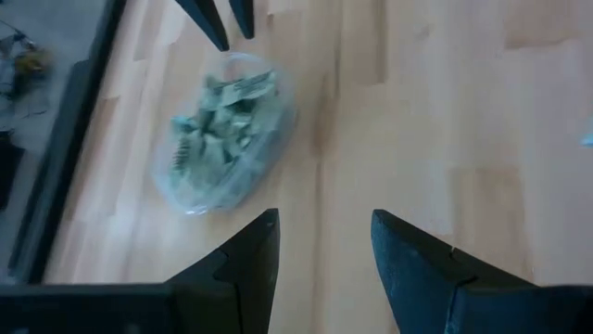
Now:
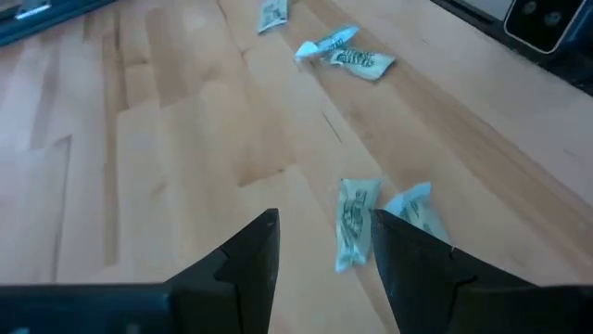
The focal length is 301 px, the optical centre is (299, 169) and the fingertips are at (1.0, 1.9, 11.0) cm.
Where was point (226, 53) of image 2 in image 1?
out of view
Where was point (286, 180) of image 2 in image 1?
[562, 55]
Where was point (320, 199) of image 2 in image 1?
out of view
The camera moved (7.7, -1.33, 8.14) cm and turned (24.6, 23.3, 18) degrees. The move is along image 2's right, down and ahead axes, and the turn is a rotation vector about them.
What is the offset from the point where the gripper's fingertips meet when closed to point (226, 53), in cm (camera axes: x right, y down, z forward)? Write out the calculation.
Same point in image 1: out of view, so can't triangulate
Depth by eye ≈ 30.2 cm
Right of the camera = (x - centre x) × depth / focal length = (226 - 299) × 30.2 / 301 = -7.3 cm
Down from the camera = (y - centre y) × depth / focal length = (53 - 169) × 30.2 / 301 = -11.6 cm
From the fingertips = (right, down, depth) - fingertips = (-7.3, -11.6, 30.2) - (1.0, 1.9, 11.0) = (-8.3, -13.5, 19.2) cm
Between the fingers? no
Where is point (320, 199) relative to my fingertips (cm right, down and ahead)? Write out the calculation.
Same point in image 1: out of view, so can't triangulate
Depth by eye ≈ 18.6 cm
Right of the camera = (x - centre x) × depth / focal length = (320 - 299) × 18.6 / 301 = 1.3 cm
Down from the camera = (y - centre y) × depth / focal length = (199 - 169) × 18.6 / 301 = 1.9 cm
From the fingertips = (right, down, depth) - fingertips = (1.3, 1.9, 18.6) - (1.0, 1.9, 11.0) = (0.3, 0.0, 7.6) cm
Between the fingers? no
